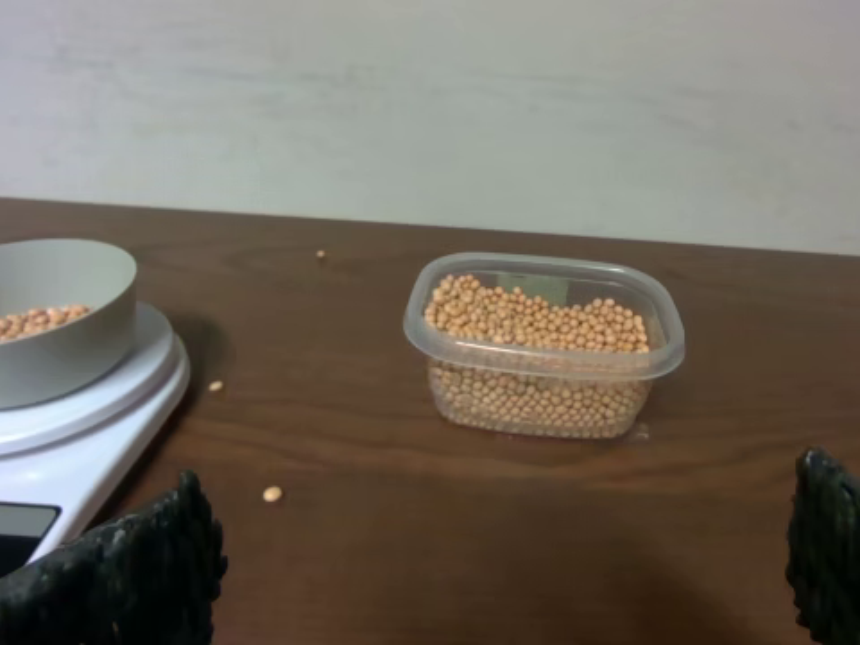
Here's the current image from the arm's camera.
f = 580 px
<question>In this image, is the smooth pale bowl @ (11, 278) less than 0.7 m from the tips of the fingers?
(a) Yes (b) No</question>
<answer>(a) Yes</answer>
<question>In this image, is the scale @ (25, 464) less than 0.53 m from the tips of the fingers?
(a) Yes (b) No</question>
<answer>(a) Yes</answer>
